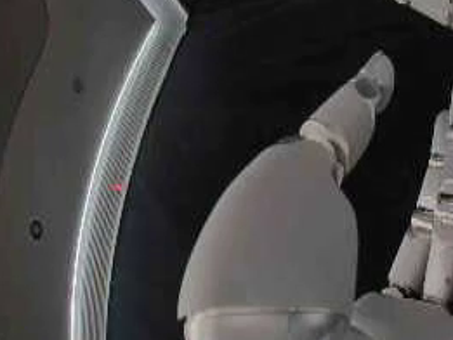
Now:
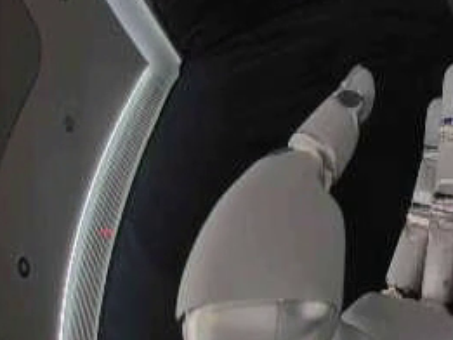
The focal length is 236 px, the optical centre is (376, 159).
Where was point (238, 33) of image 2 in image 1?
out of view
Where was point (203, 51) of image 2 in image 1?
[210, 5]
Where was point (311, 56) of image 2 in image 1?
[319, 9]
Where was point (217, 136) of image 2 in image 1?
[226, 88]
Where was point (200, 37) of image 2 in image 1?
out of view
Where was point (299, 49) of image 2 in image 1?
[307, 2]
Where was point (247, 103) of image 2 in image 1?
[255, 55]
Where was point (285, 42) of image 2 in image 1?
out of view
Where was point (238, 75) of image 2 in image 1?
[246, 28]
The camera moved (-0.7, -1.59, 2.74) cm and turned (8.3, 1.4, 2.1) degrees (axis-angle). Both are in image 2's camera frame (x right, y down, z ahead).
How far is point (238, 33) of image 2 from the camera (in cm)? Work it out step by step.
Match in image 1: out of view, so can't triangulate
Depth ≈ 129.9 cm
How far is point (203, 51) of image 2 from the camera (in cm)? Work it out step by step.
Match in image 1: (210, 5)
Lens distortion: too large to triangulate
Depth ≈ 136.4 cm
